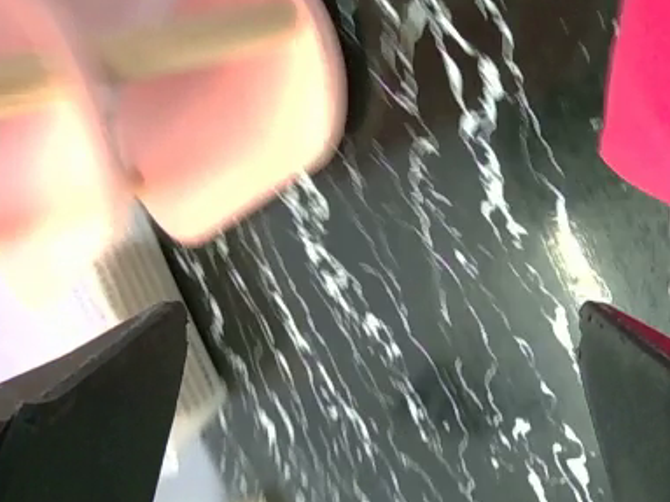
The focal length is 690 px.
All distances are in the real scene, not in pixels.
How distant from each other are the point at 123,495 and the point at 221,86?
48.8 centimetres

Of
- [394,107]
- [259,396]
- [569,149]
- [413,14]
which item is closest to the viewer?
[569,149]

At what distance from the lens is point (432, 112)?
44.2 cm

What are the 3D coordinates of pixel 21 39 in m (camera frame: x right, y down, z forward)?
(-0.175, -0.119, 0.390)

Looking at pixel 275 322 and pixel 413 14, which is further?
pixel 275 322

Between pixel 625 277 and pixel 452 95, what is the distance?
0.15 meters

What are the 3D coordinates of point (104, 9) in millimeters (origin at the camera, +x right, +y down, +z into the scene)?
(-172, -181, 517)

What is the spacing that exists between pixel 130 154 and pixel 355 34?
36.9 centimetres

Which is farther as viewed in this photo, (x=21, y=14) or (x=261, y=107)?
(x=261, y=107)

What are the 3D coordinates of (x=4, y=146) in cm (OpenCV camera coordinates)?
(-24.0, -7.7, 51.2)

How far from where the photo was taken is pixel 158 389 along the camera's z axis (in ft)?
0.44

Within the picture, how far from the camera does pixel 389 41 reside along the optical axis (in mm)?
447

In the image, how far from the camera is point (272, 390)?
0.79 meters

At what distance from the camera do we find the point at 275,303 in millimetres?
701

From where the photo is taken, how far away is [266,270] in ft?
2.26

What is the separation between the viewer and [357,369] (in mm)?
631

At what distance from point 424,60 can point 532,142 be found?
0.301ft

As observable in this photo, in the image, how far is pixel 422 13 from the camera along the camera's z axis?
417mm

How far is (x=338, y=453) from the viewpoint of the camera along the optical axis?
72.0 centimetres

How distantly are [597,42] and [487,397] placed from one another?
27.6cm

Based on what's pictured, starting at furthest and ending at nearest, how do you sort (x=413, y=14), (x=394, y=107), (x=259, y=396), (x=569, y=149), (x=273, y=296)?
(x=259, y=396)
(x=273, y=296)
(x=394, y=107)
(x=413, y=14)
(x=569, y=149)

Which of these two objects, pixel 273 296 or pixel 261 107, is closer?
pixel 261 107

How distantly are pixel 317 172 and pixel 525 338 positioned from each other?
216mm
